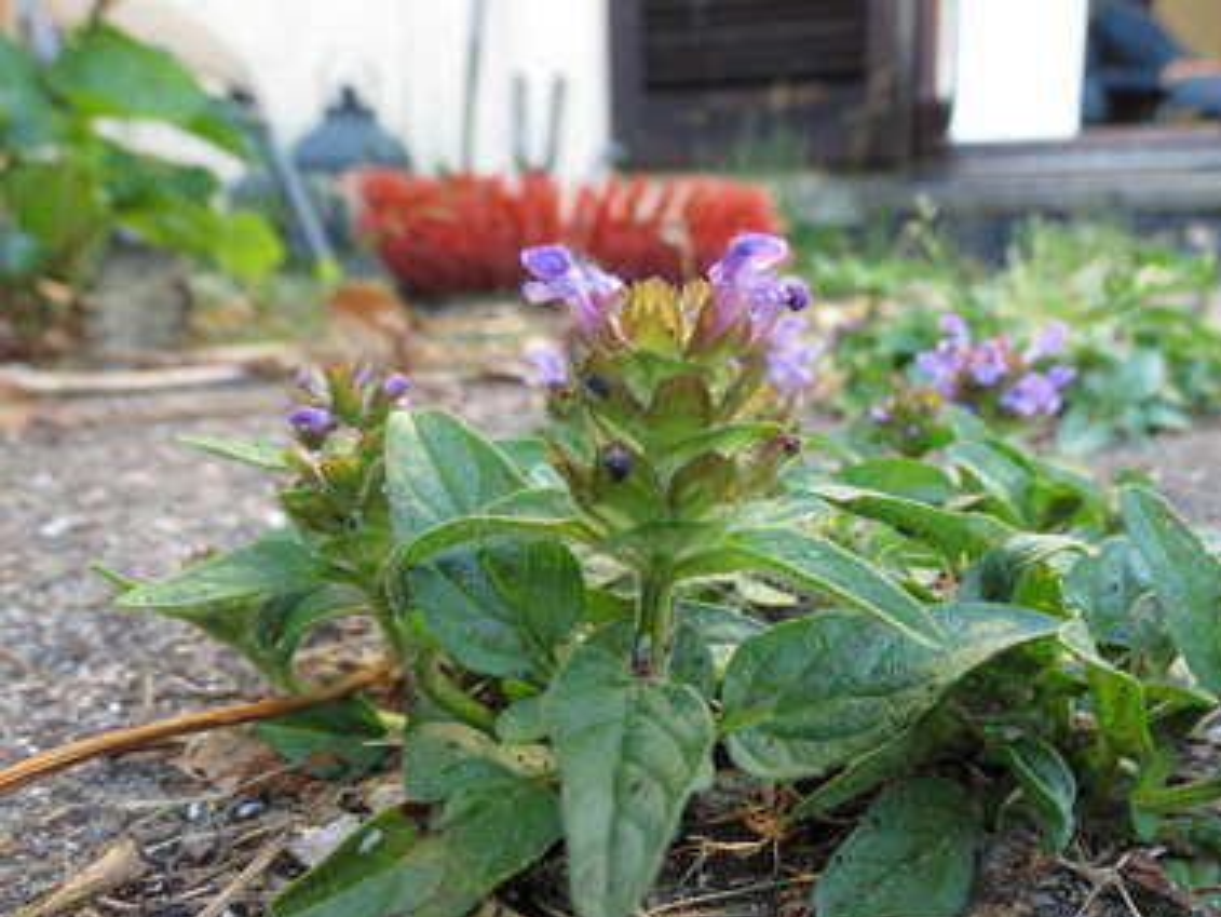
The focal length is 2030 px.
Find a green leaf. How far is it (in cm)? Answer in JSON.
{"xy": [853, 682], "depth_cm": 22.9}
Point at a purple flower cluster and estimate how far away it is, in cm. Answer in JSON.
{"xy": [723, 315], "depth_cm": 22.0}
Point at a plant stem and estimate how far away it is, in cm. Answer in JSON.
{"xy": [655, 620], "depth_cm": 23.0}
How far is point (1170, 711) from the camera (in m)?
0.252
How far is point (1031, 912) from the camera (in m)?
0.240
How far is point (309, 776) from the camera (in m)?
0.272
